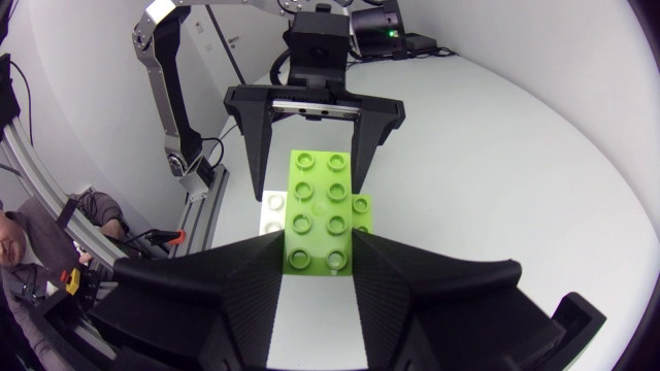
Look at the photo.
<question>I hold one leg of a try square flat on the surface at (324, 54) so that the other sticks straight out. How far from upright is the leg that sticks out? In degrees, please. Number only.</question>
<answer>59</answer>
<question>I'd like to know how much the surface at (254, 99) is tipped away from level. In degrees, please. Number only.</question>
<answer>30</answer>
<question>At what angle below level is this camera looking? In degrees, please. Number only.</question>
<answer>42</answer>
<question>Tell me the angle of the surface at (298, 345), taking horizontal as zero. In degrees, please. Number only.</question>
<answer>0</answer>
